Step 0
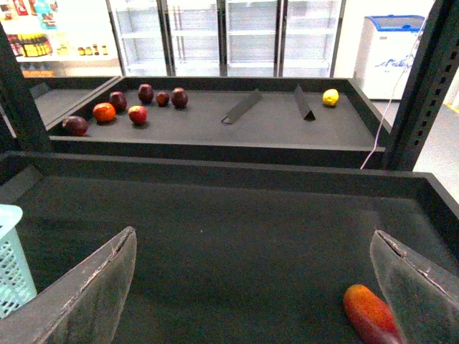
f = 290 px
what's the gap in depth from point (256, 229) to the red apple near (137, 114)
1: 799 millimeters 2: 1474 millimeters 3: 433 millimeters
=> 3
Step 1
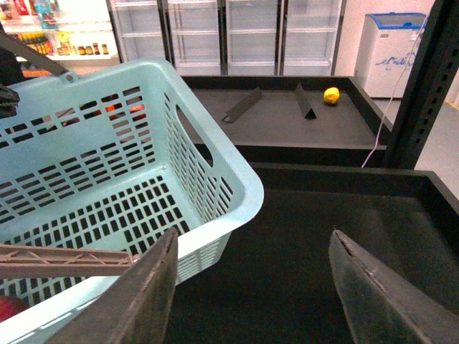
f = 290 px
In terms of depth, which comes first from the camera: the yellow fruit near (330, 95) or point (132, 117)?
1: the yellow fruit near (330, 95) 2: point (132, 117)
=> 2
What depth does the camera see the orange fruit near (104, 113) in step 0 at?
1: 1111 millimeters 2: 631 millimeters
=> 1
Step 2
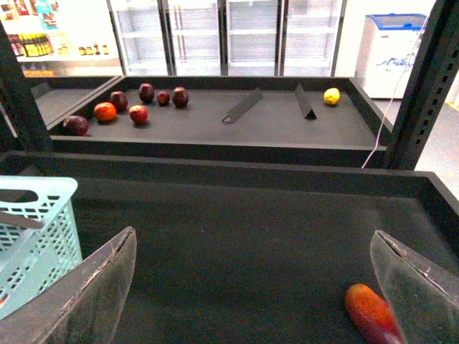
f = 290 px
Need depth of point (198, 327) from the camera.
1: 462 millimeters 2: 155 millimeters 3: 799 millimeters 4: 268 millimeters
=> 1
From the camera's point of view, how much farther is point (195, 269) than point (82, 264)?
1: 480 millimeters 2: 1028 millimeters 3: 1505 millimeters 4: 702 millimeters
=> 1
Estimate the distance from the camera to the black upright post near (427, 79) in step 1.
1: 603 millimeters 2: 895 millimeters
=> 1
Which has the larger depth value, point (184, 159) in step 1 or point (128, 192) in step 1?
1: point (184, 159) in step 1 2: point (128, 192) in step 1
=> 2
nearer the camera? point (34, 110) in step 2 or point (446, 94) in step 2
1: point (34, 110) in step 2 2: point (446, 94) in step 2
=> 2
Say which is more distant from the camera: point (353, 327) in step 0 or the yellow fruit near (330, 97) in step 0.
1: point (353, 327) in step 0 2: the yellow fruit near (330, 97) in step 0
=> 2
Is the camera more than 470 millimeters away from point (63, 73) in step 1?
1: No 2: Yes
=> 1
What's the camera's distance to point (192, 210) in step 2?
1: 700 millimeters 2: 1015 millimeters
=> 1
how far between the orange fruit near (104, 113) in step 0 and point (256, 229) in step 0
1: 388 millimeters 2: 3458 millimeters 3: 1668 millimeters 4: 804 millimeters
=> 4
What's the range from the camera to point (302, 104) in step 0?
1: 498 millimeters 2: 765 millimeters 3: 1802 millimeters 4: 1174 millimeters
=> 4
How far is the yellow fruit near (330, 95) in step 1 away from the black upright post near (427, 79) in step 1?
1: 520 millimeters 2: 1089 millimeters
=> 1
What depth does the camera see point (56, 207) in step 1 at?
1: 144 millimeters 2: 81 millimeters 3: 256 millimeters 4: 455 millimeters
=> 4
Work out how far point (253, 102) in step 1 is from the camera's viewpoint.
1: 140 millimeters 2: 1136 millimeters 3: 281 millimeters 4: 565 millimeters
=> 2
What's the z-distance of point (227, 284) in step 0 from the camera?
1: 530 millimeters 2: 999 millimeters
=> 1
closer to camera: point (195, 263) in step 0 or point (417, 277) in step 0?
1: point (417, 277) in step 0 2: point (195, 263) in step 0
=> 1
